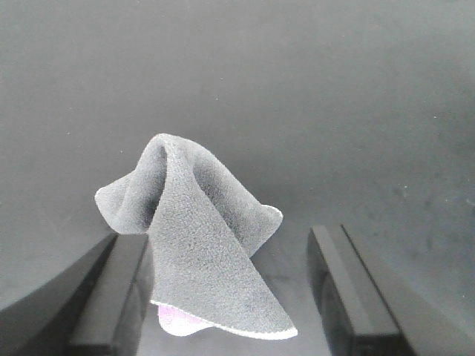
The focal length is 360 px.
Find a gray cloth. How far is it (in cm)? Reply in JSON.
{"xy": [205, 224], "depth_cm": 23.2}
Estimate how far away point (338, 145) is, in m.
0.365
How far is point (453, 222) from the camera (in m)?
0.351
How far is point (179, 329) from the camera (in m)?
0.247
